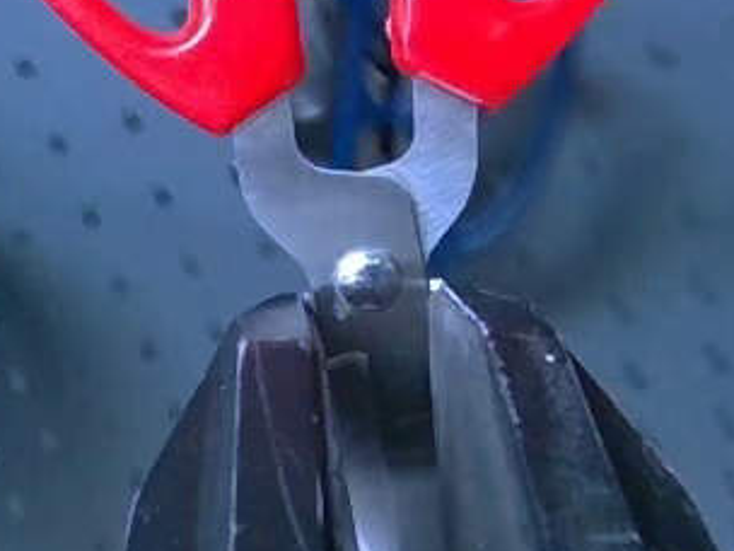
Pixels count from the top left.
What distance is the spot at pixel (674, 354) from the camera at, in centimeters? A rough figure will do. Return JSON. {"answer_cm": 29}
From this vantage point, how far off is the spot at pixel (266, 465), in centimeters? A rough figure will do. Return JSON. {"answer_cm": 7}
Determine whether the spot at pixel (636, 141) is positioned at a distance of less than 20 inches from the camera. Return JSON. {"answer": true}
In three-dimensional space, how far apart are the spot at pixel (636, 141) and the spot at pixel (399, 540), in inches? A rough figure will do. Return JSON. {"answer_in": 7}
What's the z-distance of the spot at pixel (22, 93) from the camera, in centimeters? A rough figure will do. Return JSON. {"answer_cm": 27}
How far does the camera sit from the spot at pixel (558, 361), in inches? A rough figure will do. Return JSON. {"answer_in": 3}
